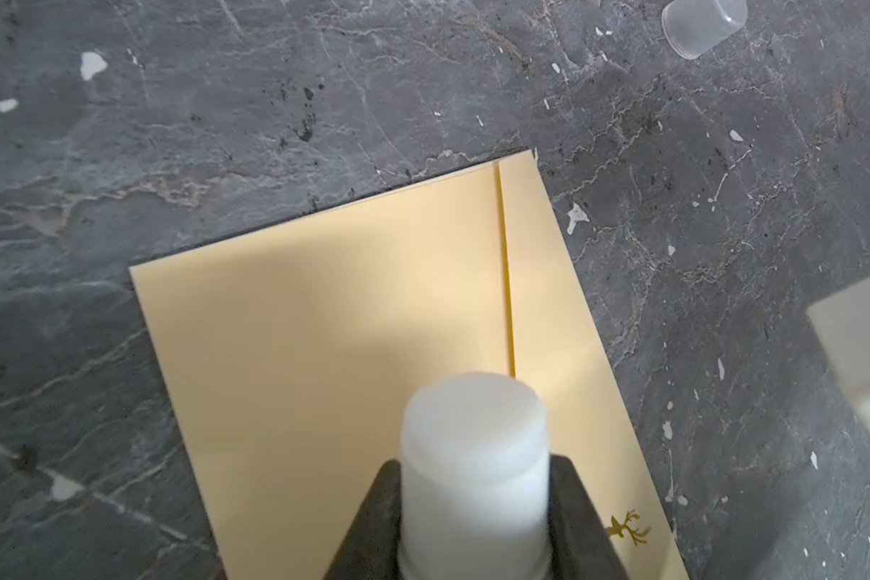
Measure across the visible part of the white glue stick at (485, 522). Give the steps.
Physical size ≈ 2.1 cm
Opposite edges: (401, 522), (547, 522)
Size in the image = 547 - 401 = 146 px
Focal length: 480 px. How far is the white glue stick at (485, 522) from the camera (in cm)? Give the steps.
Distance = focal length × physical size / size in the image = 480 × 2.1 / 146 = 6.9 cm
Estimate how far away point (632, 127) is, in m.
0.19
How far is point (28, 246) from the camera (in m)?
0.09
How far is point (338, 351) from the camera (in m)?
0.11
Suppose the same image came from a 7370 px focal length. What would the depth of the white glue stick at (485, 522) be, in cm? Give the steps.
Distance = focal length × physical size / size in the image = 7370 × 2.1 / 146 = 106.0 cm
